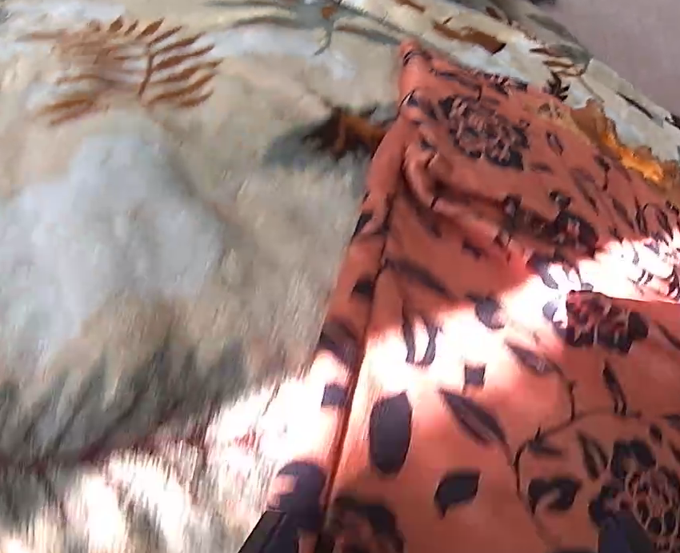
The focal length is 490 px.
the point at (116,102) camera distance - 22 cm
which nearer the point at (446,107) or the point at (70,267) - the point at (70,267)
the point at (465,276) / the point at (122,397) distance - 15 cm
